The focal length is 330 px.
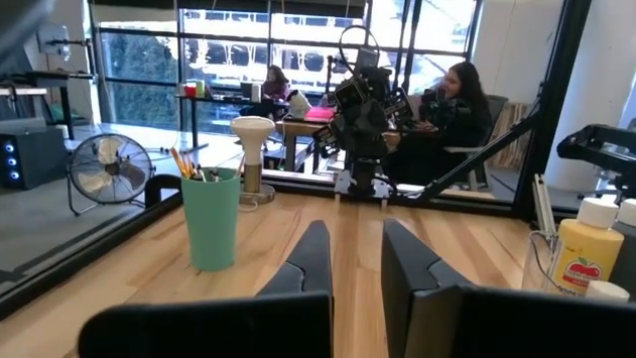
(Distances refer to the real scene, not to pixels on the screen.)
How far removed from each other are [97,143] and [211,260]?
8.777 ft

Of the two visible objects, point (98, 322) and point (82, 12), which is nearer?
point (98, 322)

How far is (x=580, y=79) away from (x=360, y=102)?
4124 millimetres

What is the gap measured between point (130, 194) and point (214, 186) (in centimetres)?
266.6

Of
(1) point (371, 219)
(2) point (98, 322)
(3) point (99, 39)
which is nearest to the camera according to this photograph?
(2) point (98, 322)

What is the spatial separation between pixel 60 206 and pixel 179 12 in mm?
2917

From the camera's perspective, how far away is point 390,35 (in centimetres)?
382.7

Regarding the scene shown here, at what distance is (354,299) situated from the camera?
1.361 ft

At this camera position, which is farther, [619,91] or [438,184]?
[619,91]

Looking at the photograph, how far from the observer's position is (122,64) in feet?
14.623

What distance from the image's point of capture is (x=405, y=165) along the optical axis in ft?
6.868

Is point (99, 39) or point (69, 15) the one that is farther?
point (99, 39)

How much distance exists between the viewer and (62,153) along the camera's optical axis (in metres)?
3.195

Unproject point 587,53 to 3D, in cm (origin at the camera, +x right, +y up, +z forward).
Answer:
(287.6, 133.4, 345.4)

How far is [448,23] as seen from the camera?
3.715m

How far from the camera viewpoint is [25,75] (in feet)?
10.537

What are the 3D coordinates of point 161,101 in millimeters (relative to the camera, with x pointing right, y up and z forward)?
(-2155, 1070, 4513)

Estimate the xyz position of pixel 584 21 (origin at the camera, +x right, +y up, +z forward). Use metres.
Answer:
(0.509, 0.300, 0.619)

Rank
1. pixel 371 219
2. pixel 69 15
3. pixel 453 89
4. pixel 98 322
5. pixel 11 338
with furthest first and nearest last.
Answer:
pixel 69 15 > pixel 453 89 > pixel 371 219 > pixel 11 338 > pixel 98 322

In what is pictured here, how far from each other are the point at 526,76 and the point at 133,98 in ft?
16.566

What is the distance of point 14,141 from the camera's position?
277.0 cm

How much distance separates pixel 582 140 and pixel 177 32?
4.663 metres

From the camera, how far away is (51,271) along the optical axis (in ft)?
1.293
